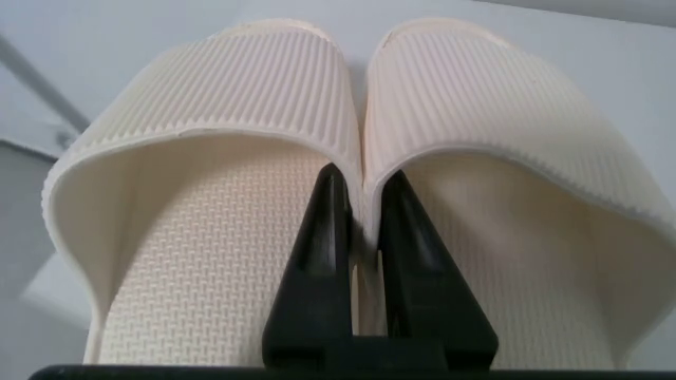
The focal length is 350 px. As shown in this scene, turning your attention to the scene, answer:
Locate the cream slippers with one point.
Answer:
(211, 211)

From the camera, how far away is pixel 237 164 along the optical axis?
0.198 m

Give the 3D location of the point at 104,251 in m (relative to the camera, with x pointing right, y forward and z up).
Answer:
(-0.115, 0.169, -0.031)

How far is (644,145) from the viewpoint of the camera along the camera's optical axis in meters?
0.217

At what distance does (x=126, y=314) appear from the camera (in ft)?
0.479

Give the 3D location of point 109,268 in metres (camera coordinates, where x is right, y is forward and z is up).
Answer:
(-0.114, 0.171, -0.040)

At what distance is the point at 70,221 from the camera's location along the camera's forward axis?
0.150 metres

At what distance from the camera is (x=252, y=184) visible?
19.6 centimetres

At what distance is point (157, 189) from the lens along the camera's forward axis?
0.186m

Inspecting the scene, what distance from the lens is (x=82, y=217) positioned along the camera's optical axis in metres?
0.156

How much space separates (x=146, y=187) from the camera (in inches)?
7.28
